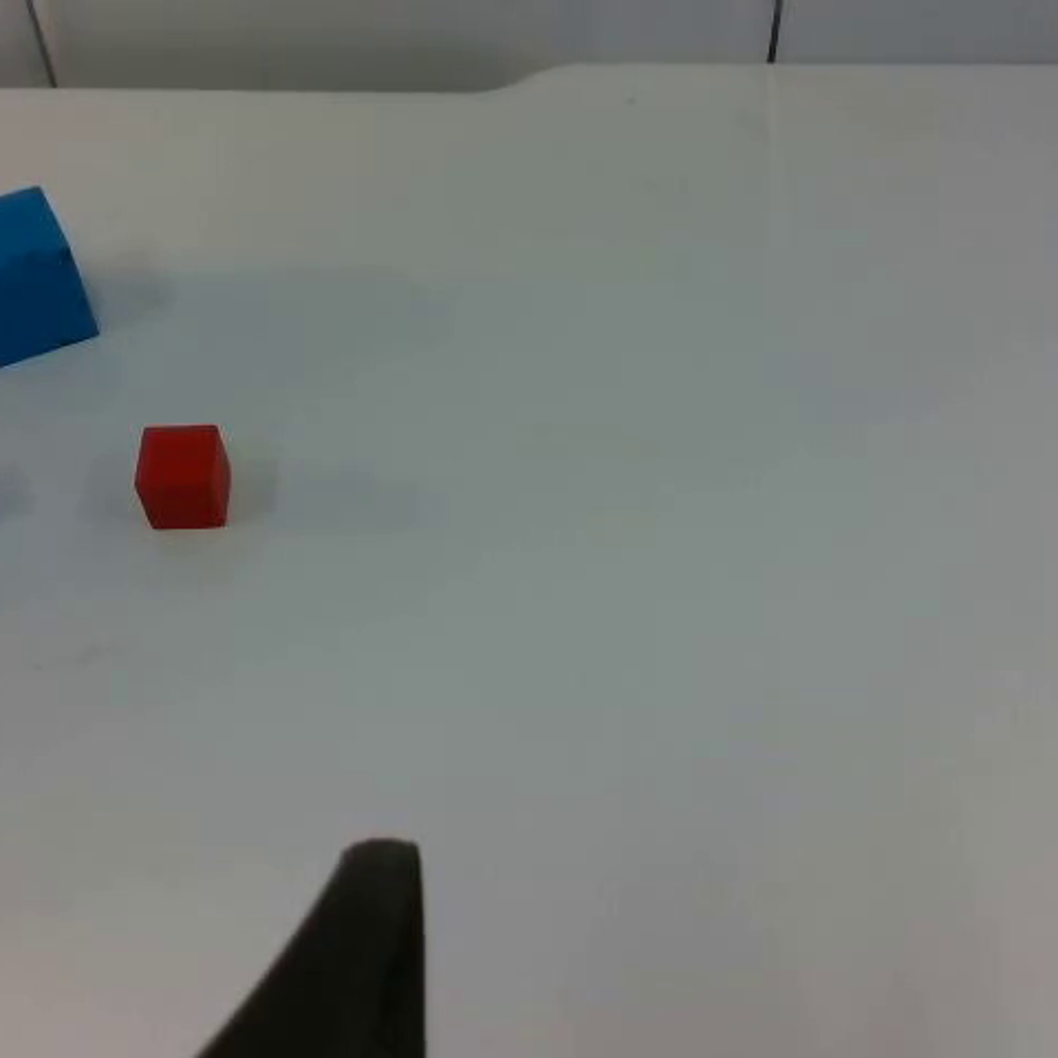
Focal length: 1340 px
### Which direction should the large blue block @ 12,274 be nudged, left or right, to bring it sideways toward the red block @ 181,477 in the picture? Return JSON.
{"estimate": "right"}

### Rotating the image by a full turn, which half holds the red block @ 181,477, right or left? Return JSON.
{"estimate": "left"}

